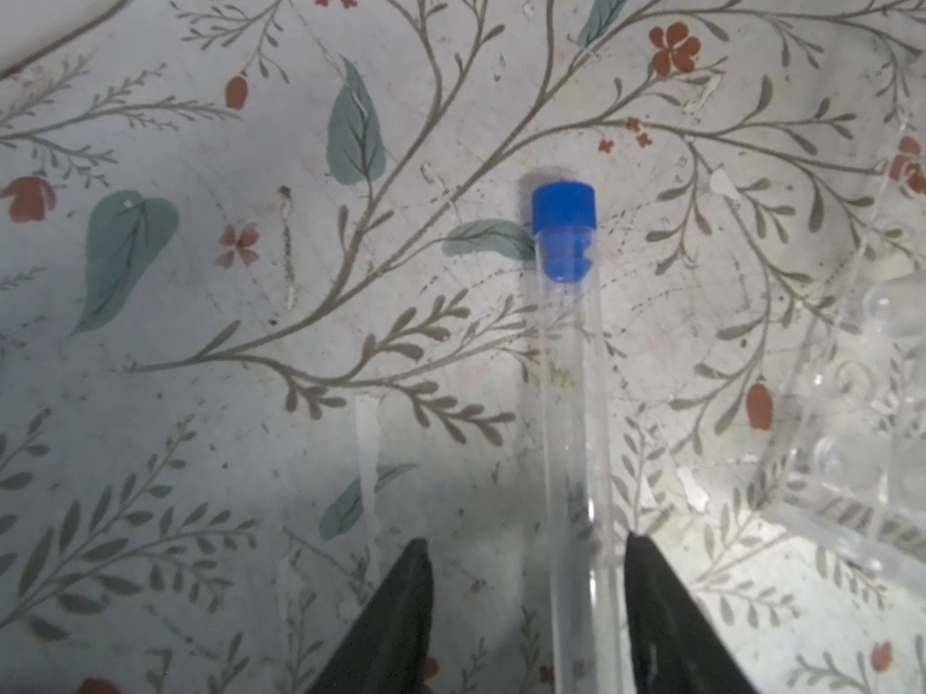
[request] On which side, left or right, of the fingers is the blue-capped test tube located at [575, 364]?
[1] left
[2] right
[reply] [2] right
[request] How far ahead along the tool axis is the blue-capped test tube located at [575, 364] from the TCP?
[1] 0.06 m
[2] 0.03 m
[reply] [2] 0.03 m
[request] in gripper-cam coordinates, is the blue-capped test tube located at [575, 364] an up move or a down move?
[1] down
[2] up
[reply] [2] up
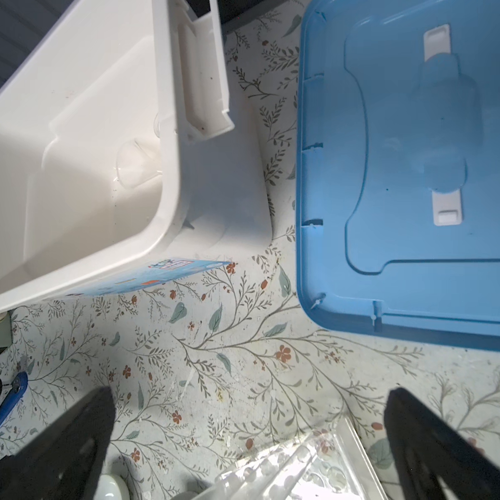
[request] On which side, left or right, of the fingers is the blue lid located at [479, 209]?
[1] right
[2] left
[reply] [1] right
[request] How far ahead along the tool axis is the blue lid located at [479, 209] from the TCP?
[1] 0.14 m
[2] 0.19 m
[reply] [1] 0.14 m
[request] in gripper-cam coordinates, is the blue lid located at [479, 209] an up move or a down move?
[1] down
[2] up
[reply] [2] up
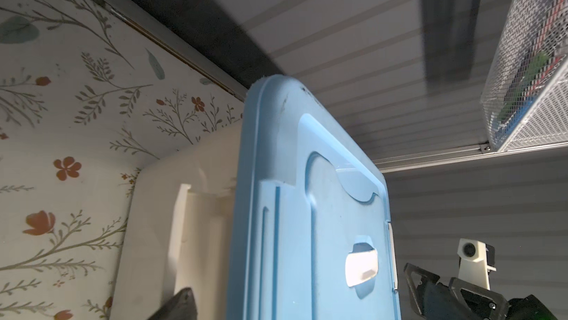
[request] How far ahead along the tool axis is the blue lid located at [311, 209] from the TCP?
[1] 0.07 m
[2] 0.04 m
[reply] [1] 0.07 m
